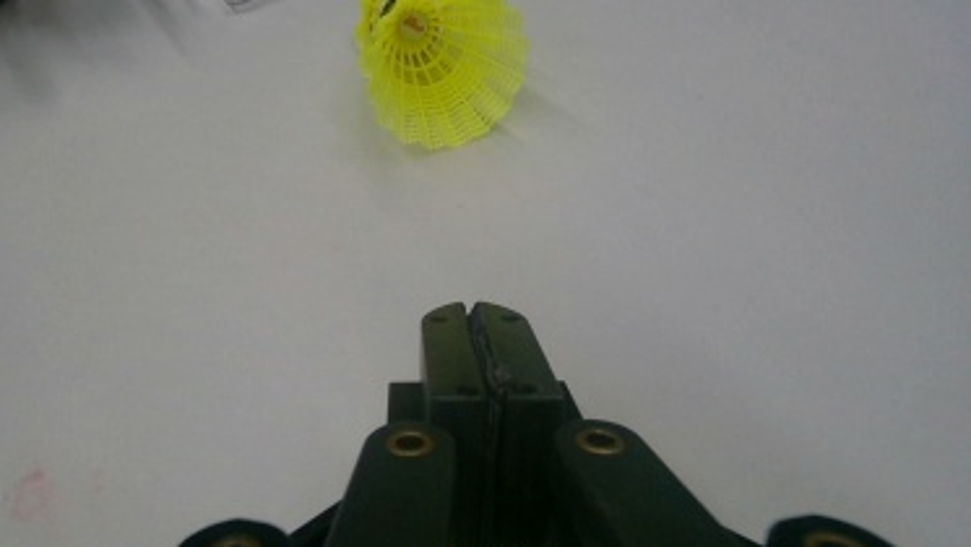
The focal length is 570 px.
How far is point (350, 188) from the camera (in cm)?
23.4
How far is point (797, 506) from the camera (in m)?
0.146
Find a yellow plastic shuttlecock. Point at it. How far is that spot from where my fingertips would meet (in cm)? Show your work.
Where the fingertips would meet: at (465, 345), depth ~ 11.2 cm
Yellow plastic shuttlecock: at (443, 45), depth ~ 24.7 cm
Ahead = object depth - fingertip depth = 24.7 - 11.2 = 13.5 cm
Right of the fingertips ~ 0.1 cm
Down from the fingertips ~ -12.3 cm
Straight-line distance = sqrt(ahead**2 + right**2 + down**2) = sqrt(13.5**2 + 0.1**2 + (-12.3)**2) = 18.3 cm
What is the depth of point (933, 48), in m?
0.239
